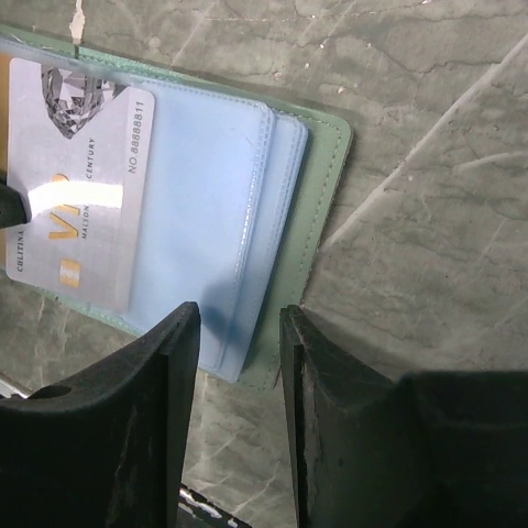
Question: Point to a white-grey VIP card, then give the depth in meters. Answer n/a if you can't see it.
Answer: x=77, y=182, 0.157 m

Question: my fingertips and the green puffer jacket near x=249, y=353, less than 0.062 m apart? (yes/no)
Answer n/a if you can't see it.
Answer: n/a

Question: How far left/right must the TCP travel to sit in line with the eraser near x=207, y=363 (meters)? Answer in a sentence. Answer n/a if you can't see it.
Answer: n/a

